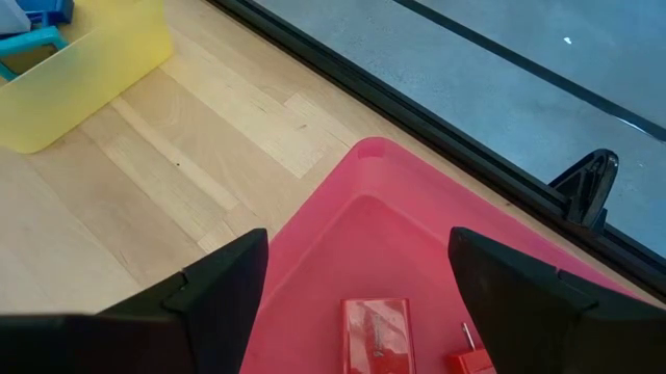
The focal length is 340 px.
**Tell me the name of whichever is farther from the gripper's fingertips, the red tray located at (x=359, y=245) or the yellow tray located at (x=60, y=91).**
The yellow tray.

**Left or right: which way does the yellow tray located at (x=60, y=91) travel to reach the metal prong located at (x=470, y=341) in this shot?**
Right.

**Which way does the metal prong located at (x=470, y=341) have to go in the picture to reach the yellow tray located at (x=60, y=91)? Up or down?**
Up.

**After a forward step of 5 centimeters, would the gripper's fingertips sit beyond the metal prong located at (x=470, y=341)? Reply YES or NO.**
NO.

